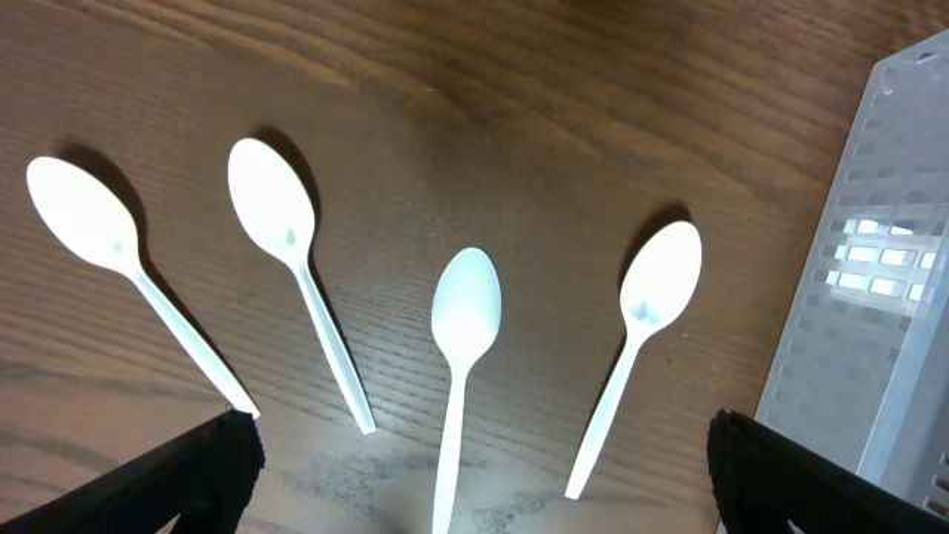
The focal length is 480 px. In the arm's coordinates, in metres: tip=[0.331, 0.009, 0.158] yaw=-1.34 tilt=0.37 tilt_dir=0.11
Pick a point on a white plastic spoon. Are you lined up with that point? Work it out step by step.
White plastic spoon: pixel (466, 306)
Spot straight below the gripper: (462, 303)
Offset right in the image ≈ 0.002 m
Offset up in the image ≈ -0.001 m
Image right, in the arm's axes = (cos(yaw), sin(yaw)) = (cos(-1.34), sin(-1.34)) = (0.229, -0.973)
Image up, in the arm's axes = (-sin(yaw), cos(yaw)) = (0.973, 0.229)
Move = offset right × image right + offset up × image up = 0.002 × (0.229, -0.973) + (-0.001) × (0.973, 0.229) = (-0.001, -0.002) m
Goal = tip + move = (0.331, 0.009) + (-0.001, -0.002) = (0.330, 0.007) m
Distance to move = √((-0.001)² + (-0.002)²) = 0.002 m
Lined up (within 0.02 m)? 0.002 < 0.02, so yes
